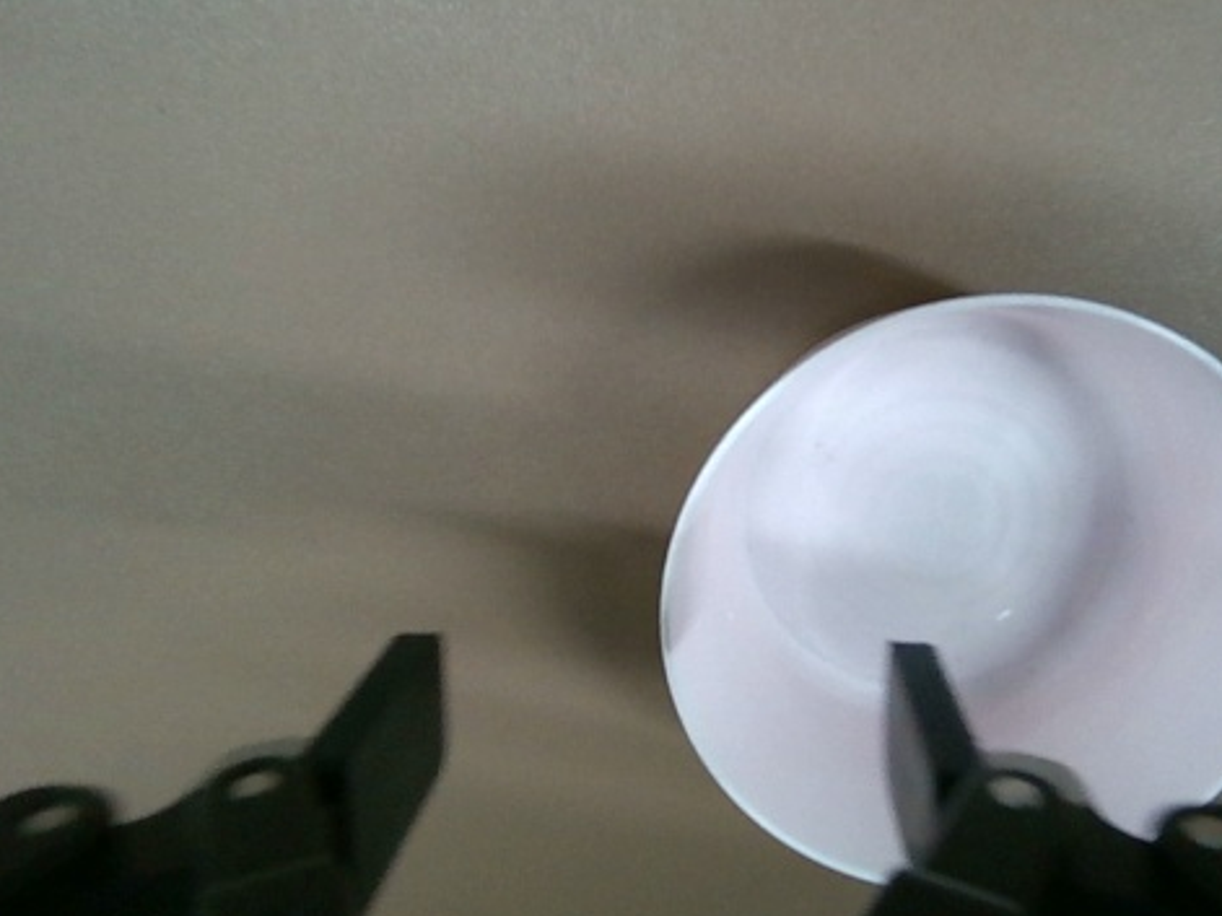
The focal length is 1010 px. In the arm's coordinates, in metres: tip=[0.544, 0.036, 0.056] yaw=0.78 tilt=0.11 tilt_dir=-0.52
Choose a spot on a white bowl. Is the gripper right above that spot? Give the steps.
White bowl: pixel (1039, 486)
Where the gripper would land: (666, 663)
Gap right in the picture ≈ 0.081 m
Gap up in the picture ≈ 0.017 m
Picture right, in the arm's axes = (cos(yaw), sin(yaw)) = (cos(0.78), sin(0.78)) = (0.711, 0.703)
Picture up, in the arm's axes = (-sin(yaw), cos(yaw)) = (-0.703, 0.711)
Move = gap right × picture right + gap up × picture up = 0.081 × (0.711, 0.703) + 0.017 × (-0.703, 0.711) = (0.046, 0.069) m
Target = tip + move = (0.544, 0.036) + (0.046, 0.069) = (0.590, 0.105) m
Distance to move = √(0.046² + 0.069²) = 0.083 m
Lined up (within 0.02 m)? 0.083 ≥ 0.02, so no
